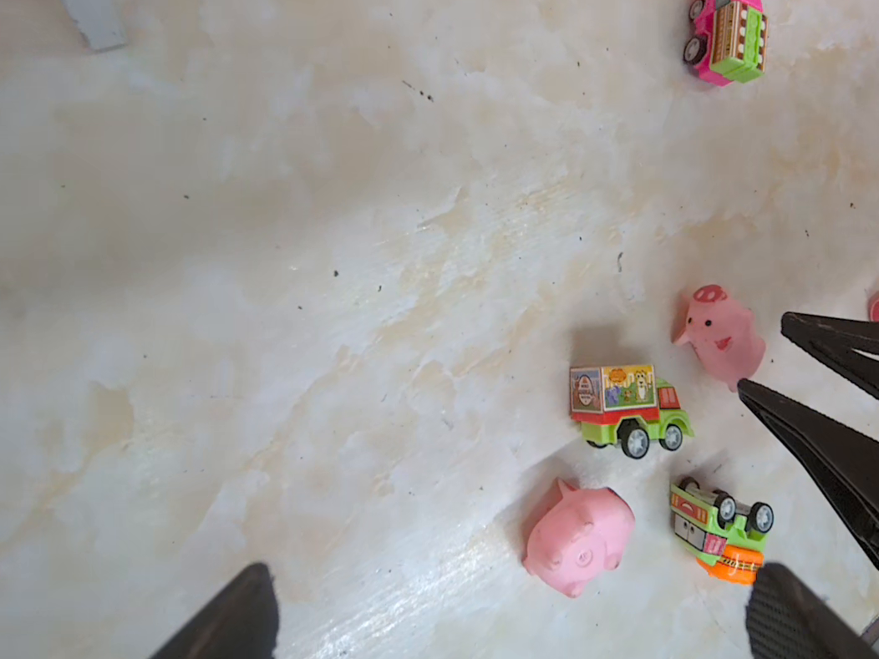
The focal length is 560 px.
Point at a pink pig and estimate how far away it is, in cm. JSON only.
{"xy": [721, 326], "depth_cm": 26.8}
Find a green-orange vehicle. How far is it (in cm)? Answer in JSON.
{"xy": [626, 410], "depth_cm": 24.3}
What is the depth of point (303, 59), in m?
0.222
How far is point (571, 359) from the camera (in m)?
0.264
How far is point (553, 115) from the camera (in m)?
0.267
